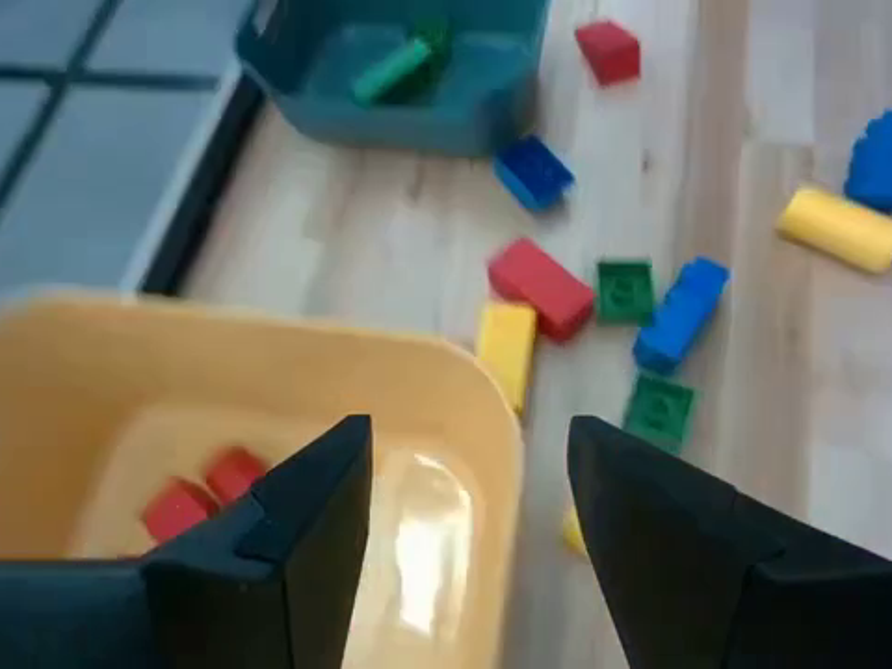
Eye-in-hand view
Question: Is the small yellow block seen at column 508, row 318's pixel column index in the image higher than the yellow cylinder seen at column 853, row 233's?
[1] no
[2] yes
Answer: [1]

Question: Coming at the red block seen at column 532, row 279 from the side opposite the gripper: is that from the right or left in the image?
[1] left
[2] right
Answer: [2]

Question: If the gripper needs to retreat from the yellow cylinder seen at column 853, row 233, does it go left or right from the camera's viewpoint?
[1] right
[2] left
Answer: [2]

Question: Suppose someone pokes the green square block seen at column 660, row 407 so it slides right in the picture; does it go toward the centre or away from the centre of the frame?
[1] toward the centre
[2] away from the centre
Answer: [2]

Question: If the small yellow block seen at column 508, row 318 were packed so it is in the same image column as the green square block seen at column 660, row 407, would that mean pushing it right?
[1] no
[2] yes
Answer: [2]

